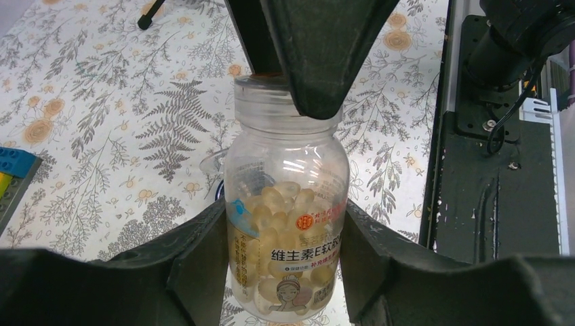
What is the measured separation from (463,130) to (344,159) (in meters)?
0.31

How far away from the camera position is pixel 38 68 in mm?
458

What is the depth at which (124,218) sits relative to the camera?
0.35m

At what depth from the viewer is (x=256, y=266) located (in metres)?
0.11

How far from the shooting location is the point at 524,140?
0.34 m

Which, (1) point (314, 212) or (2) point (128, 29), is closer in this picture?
(1) point (314, 212)

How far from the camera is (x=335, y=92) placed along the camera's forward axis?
83mm

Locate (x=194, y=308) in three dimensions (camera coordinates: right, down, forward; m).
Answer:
(-0.028, 0.042, 0.086)

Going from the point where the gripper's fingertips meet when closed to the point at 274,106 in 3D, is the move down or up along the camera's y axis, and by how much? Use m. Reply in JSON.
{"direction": "up", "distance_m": 0.037}

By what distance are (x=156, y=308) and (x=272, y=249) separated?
0.162 ft

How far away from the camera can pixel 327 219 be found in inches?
4.15

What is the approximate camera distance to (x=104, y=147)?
39.0 cm

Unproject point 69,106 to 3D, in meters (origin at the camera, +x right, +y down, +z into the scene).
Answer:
(-0.322, -0.088, 0.423)

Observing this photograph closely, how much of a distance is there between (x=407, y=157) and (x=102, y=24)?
531 mm

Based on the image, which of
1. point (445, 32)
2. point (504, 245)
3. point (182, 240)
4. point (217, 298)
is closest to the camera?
point (182, 240)

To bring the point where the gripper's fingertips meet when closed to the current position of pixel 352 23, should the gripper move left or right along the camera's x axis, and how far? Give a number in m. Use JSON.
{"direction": "right", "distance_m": 0.019}

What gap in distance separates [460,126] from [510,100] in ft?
0.25

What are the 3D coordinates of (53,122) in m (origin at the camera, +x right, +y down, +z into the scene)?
(-0.338, -0.062, 0.414)

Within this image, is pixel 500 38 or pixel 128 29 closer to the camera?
pixel 500 38

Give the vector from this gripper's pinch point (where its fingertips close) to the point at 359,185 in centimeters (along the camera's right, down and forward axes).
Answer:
(8.5, 0.4, 19.3)

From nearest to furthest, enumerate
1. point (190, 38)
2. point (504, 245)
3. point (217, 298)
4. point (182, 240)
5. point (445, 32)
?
point (182, 240), point (217, 298), point (504, 245), point (445, 32), point (190, 38)

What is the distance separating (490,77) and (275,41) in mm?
382

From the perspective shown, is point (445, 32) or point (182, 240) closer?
point (182, 240)

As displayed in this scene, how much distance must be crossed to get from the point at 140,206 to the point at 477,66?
0.45 meters

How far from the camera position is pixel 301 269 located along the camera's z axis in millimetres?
109

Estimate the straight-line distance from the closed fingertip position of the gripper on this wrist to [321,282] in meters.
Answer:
0.05

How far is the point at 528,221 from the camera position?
30.8 cm
